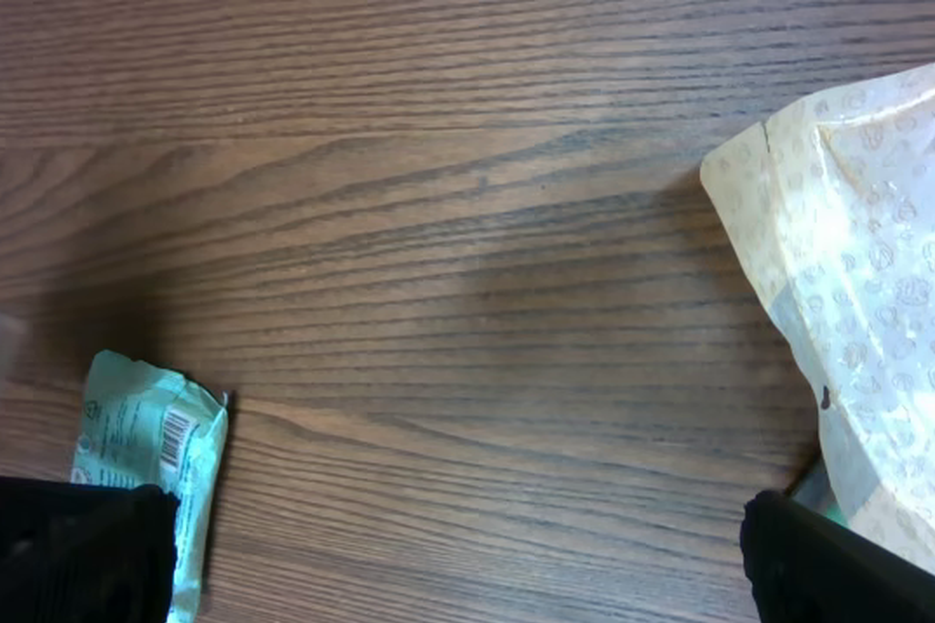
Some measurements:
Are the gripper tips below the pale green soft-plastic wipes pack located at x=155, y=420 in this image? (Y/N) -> Y
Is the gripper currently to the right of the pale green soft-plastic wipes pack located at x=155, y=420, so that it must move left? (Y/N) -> Y
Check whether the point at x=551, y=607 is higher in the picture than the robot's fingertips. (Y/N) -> N
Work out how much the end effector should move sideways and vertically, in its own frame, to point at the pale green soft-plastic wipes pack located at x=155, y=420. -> left by 15.0 cm, then down by 8.5 cm
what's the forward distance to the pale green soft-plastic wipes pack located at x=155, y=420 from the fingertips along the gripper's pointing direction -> 14.5 cm
